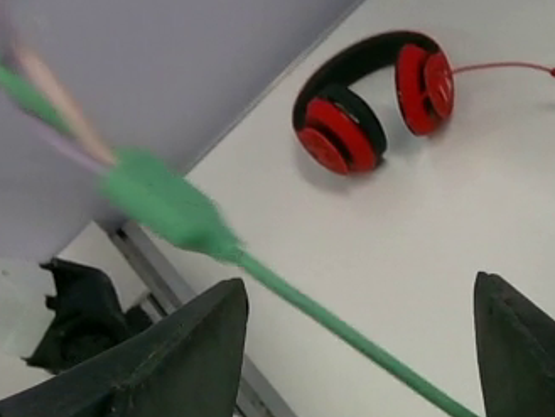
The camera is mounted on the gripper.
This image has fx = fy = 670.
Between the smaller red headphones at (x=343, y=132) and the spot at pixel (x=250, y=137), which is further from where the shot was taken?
the spot at pixel (x=250, y=137)
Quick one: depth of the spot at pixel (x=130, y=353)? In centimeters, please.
roughly 10.3 centimeters
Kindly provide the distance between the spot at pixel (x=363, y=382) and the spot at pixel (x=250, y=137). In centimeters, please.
roughly 37.1 centimeters
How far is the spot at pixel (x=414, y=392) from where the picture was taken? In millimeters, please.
roughly 495 millimeters
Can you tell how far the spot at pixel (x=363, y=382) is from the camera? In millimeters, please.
roughly 528 millimeters
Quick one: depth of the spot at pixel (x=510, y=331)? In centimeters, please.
roughly 10.3 centimeters
